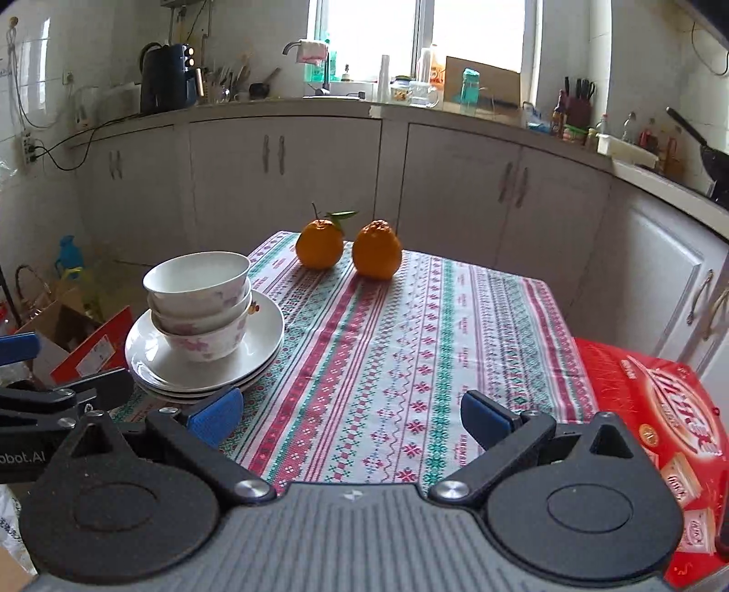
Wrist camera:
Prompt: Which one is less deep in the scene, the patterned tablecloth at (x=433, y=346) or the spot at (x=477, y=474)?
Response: The spot at (x=477, y=474).

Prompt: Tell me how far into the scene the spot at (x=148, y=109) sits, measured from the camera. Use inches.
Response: About 41.2 inches.

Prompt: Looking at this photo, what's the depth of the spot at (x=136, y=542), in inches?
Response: About 1.3 inches.

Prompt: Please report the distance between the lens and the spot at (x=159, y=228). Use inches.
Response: About 53.7 inches.

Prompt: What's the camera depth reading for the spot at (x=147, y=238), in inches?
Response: About 55.3 inches.

